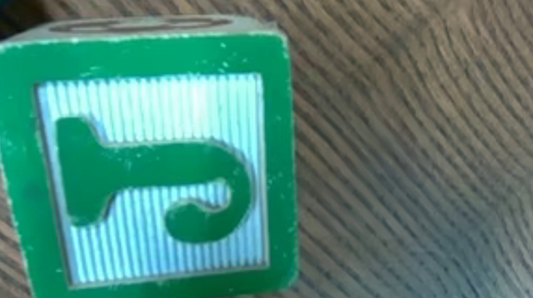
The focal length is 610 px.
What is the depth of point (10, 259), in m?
0.093
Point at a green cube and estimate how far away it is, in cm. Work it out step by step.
Location: (140, 103)
Endpoints: (4, 177), (294, 141)
Apparent span = √((294 − 4)² + (177 − 141)²) = 292 px
Actual span ≈ 3.0 cm
Depth = focal length × actual span / apparent span = 610 × 3.0 / 292 = 6.3 cm
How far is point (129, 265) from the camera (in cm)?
6.6
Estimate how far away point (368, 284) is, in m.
0.110
